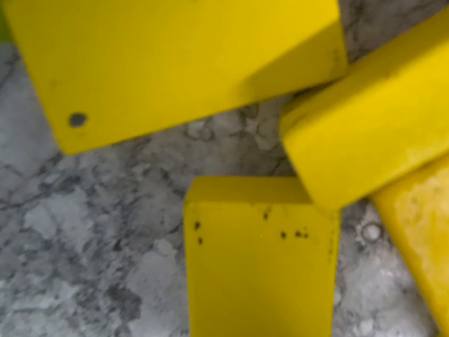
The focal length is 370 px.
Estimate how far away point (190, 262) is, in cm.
7.4
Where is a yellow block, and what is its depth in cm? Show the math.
Pixel: (259, 239)
Opposite edges: (190, 315), (332, 315)
Size in pixels = 332 - 190 = 142 px
True size ≈ 2.9 cm
Distance = focal length · true size / size in pixels = 370 · 2.9 / 142 = 7.6 cm
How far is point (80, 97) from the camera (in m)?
0.071
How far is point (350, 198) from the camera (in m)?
0.059
